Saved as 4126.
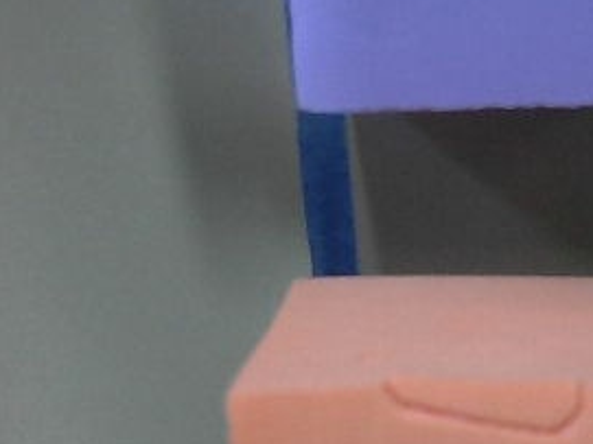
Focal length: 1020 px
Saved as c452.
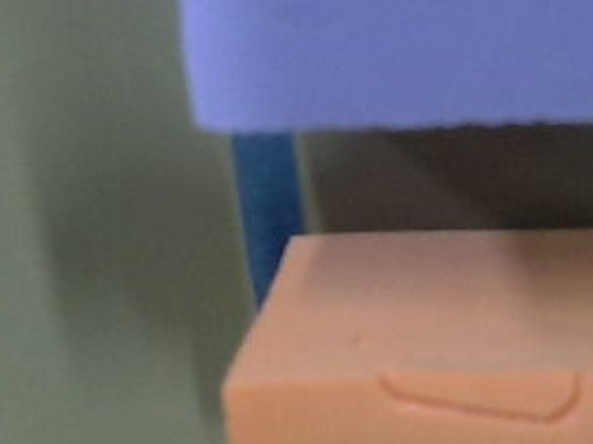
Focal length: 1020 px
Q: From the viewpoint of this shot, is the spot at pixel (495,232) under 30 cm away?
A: Yep
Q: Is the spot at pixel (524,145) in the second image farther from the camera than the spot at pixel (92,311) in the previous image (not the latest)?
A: Nope
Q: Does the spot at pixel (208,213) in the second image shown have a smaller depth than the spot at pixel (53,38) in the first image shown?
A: Yep
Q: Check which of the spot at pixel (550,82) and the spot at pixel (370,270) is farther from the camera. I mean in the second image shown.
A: The spot at pixel (370,270)
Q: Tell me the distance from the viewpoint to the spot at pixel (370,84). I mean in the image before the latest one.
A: 13.1 cm
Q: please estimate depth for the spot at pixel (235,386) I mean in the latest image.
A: 10.9 cm
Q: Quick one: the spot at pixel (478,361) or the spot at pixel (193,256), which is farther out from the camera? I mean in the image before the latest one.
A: The spot at pixel (193,256)
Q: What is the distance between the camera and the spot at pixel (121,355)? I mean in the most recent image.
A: 17.7 cm
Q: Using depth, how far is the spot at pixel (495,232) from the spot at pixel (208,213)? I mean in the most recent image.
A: 4.6 cm
